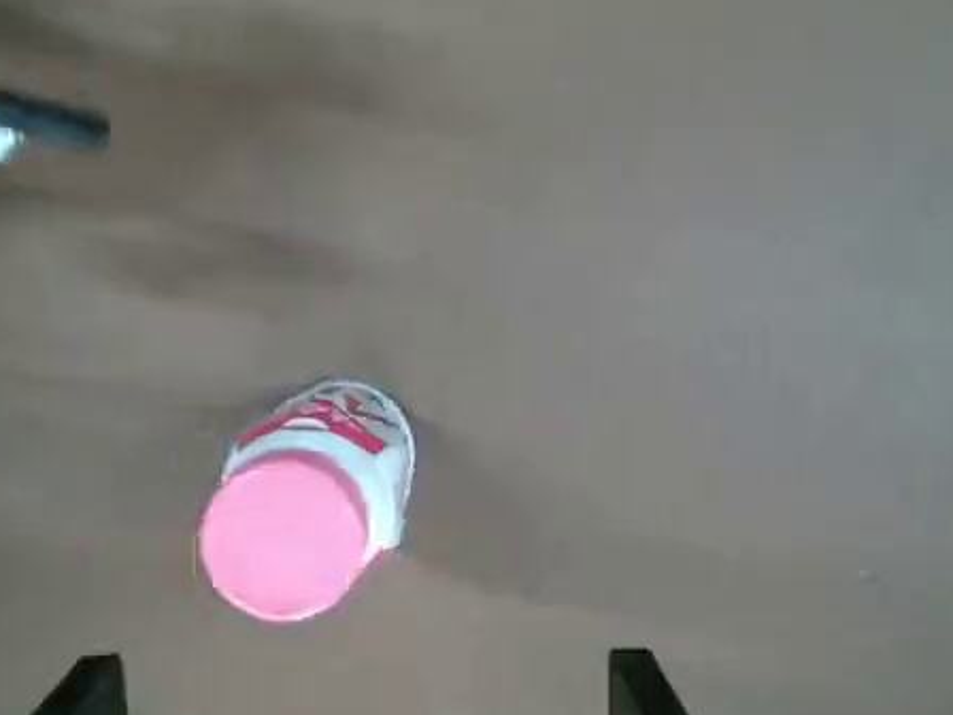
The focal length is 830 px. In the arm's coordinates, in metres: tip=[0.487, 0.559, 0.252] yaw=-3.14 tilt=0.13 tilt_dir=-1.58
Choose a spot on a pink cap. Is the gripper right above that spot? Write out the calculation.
Pink cap: pixel (286, 533)
Going straight down, the gripper lands at: (403, 490)
Error right in the image ≈ -0.022 m
Error up in the image ≈ 0.018 m, ignoring height (the point only appears below the landing spot because of the viewpoint)
Image right, in the arm's axes = (cos(yaw), sin(yaw)) = (cos(-3.14), sin(-3.14)) = (-1.000, -0.002)
Image up, in the arm's axes = (-sin(yaw), cos(yaw)) = (0.002, -1.000)
Move = error right × image right + error up × image up = -0.022 × (-1.000, -0.002) + 0.018 × (0.002, -1.000) = (0.022, -0.018) m
Goal = tip + move = (0.487, 0.559) + (0.022, -0.018) = (0.509, 0.541) m
Distance to move = √(0.022² + (-0.018)²) = 0.028 m
Lined up (within 0.02 m)? 0.028 ≥ 0.02, so no
